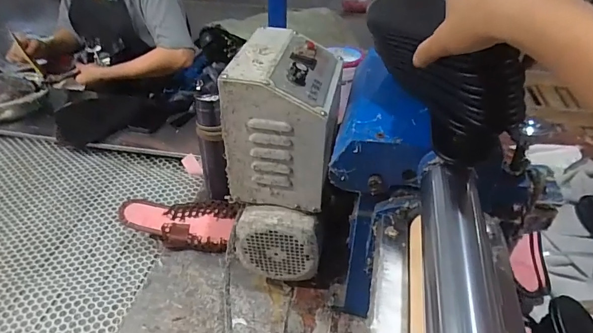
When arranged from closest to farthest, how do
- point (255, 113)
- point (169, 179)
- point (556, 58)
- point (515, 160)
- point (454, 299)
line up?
point (556, 58) → point (454, 299) → point (515, 160) → point (255, 113) → point (169, 179)

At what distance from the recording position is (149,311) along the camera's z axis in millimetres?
643

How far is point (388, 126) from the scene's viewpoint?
0.46 metres

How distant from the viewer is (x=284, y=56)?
0.56 meters

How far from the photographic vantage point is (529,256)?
2.204ft

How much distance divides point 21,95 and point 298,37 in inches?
34.42

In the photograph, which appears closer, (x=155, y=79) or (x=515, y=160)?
(x=515, y=160)

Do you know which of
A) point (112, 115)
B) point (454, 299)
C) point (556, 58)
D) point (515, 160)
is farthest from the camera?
point (112, 115)

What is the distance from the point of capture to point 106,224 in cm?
82.7

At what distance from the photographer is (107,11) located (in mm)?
1178

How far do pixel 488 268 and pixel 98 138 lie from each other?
0.99m

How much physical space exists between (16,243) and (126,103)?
46.9 cm

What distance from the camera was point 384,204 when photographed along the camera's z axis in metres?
0.47

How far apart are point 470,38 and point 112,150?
0.94 metres

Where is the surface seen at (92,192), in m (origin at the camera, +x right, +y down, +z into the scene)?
(-0.448, 0.057, 0.890)

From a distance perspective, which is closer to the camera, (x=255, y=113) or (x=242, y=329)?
(x=255, y=113)

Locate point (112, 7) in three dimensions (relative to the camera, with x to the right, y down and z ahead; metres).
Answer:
(-0.532, -0.458, 1.165)

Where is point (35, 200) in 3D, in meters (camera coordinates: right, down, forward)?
(-0.560, 0.073, 0.870)

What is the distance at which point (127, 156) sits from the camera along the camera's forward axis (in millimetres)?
1010

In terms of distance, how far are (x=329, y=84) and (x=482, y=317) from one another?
37.0 cm

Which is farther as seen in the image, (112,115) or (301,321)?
(112,115)

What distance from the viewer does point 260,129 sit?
0.53 metres

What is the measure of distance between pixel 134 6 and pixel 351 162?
3.099ft
